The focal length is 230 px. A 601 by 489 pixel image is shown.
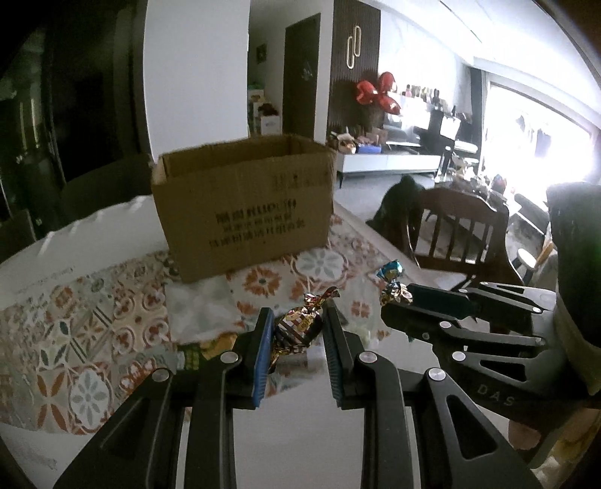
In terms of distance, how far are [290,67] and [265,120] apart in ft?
2.972

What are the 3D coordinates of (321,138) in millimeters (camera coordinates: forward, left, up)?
(2374, -266, 1325)

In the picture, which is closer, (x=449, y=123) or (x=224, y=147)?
(x=224, y=147)

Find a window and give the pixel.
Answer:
(541, 124)

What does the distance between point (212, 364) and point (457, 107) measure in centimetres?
458.5

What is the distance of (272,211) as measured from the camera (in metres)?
0.284

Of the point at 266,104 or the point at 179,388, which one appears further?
the point at 266,104

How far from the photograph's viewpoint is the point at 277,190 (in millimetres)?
267

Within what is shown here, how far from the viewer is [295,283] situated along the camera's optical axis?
1.006 feet

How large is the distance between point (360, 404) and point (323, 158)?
0.865 ft

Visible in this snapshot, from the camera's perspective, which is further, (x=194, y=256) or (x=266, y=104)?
(x=266, y=104)

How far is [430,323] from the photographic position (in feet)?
0.385

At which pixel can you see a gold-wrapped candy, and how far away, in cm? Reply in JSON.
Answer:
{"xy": [298, 324], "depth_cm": 11.3}

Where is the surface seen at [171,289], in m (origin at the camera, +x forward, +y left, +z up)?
(0.286, 0.177, -0.047)

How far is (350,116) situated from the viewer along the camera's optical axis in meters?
2.221

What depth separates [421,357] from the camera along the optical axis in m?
0.222

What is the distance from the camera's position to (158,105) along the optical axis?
2.879 feet

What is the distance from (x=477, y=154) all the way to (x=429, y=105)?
57.37 inches

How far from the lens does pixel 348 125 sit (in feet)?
7.529
